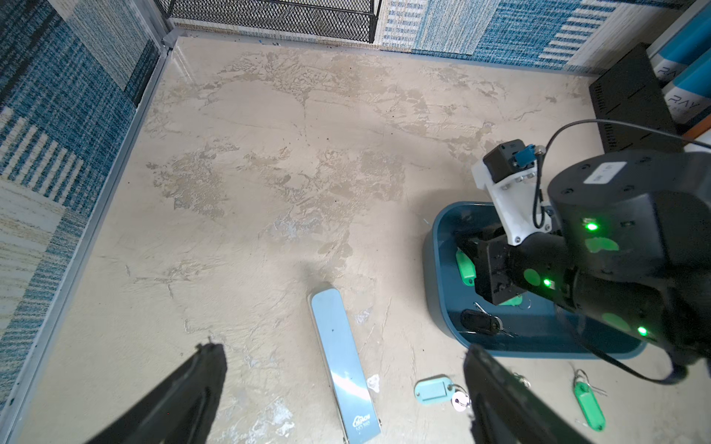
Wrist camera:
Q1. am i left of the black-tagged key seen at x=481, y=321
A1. yes

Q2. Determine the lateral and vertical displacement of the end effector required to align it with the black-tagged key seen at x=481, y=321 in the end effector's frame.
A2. The in-plane displacement from the gripper axis to the black-tagged key seen at x=481, y=321 amounts to 178 mm right and 173 mm down.

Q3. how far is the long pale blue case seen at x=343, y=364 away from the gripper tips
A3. Measured from the fingertips, the long pale blue case seen at x=343, y=364 is 174 mm away.

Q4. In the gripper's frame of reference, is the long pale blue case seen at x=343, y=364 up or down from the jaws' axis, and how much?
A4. The up/down offset of the long pale blue case seen at x=343, y=364 from the tool axis, in the gripper frame, is 146 mm down.

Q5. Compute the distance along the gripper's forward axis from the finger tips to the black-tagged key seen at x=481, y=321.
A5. In the pointing direction, the distance still to close between the jaws and the black-tagged key seen at x=481, y=321 is 168 mm.

